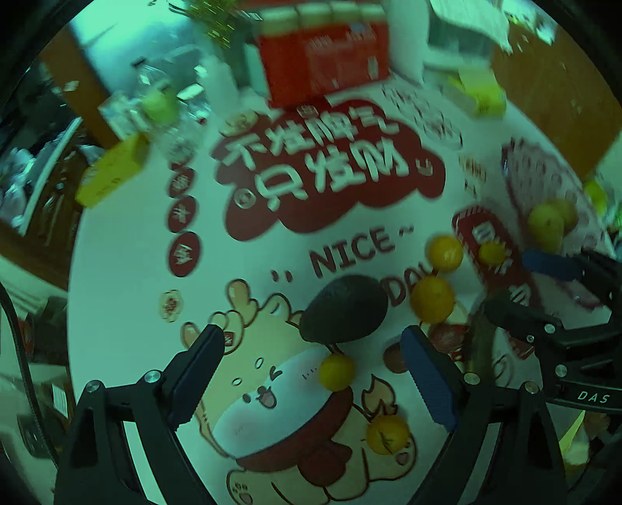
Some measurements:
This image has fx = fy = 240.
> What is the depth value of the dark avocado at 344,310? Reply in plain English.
It's about 19 centimetres away.
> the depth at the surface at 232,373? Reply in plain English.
22 centimetres from the camera.
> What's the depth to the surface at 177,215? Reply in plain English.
30 centimetres, roughly.
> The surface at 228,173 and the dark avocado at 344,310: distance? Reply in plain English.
It's about 26 centimetres.
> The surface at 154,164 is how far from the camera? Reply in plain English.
36 centimetres from the camera.
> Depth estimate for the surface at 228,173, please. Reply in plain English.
That's 32 centimetres.
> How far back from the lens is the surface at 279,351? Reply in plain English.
It's roughly 22 centimetres from the lens.
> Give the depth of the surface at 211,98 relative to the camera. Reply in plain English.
Depth: 35 centimetres.
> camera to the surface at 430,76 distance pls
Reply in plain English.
I'd estimate 35 centimetres.
